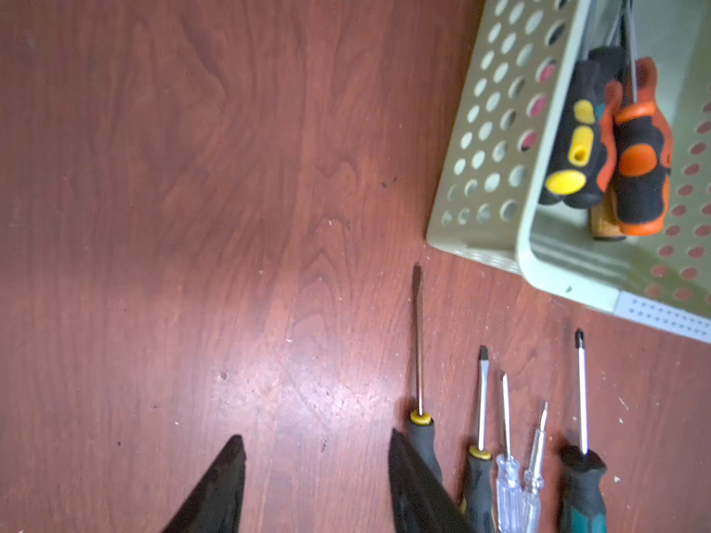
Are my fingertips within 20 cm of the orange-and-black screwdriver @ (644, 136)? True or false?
False
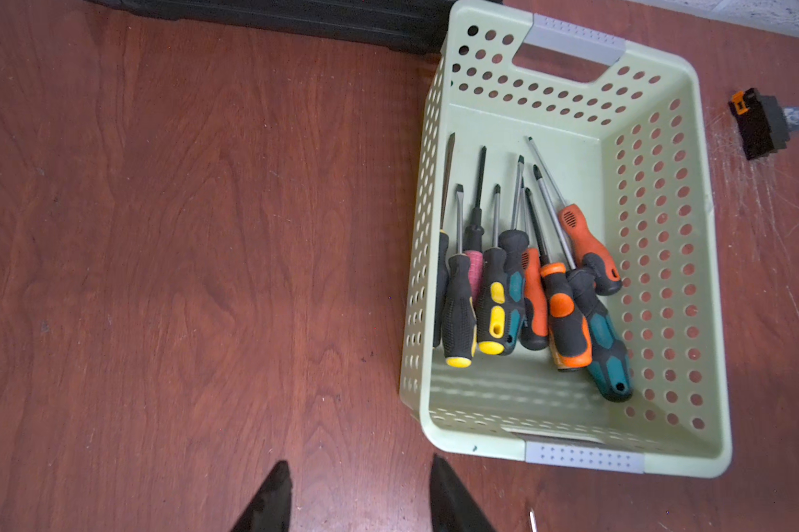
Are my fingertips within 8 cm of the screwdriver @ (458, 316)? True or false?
False
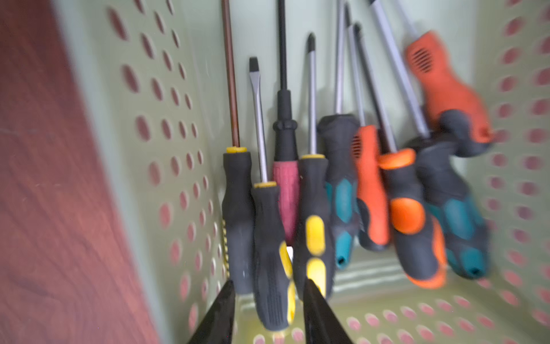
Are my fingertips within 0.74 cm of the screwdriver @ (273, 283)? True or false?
False
